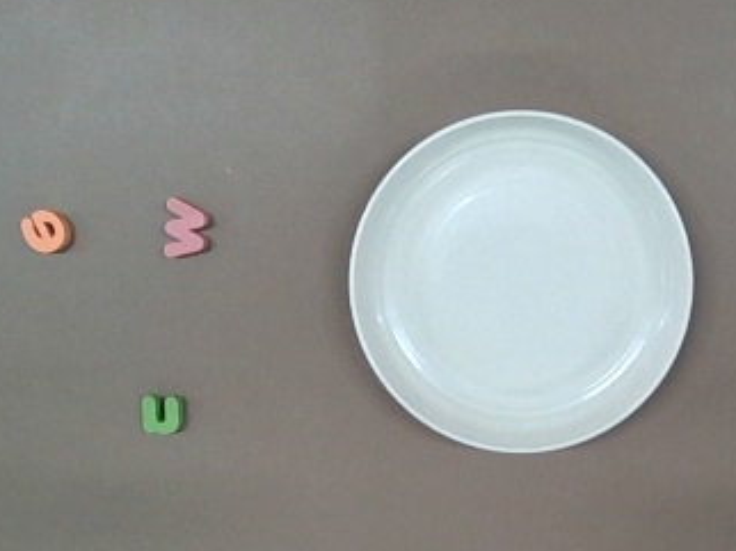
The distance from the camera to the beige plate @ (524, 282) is 52.9 cm.
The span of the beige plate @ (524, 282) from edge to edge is 19.9 cm.
